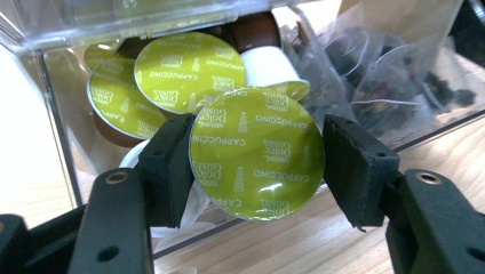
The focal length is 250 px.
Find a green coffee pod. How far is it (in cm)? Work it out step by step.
Pixel: (257, 153)
Edges: (190, 154), (323, 154)
Apparent size = 323 - 190 = 133 px
True size: about 4.8 cm
Distance = focal length * true size / apparent size = 250 * 4.8 / 133 = 9.0 cm
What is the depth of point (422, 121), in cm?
15.2
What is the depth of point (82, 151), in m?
0.121
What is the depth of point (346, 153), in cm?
7.9
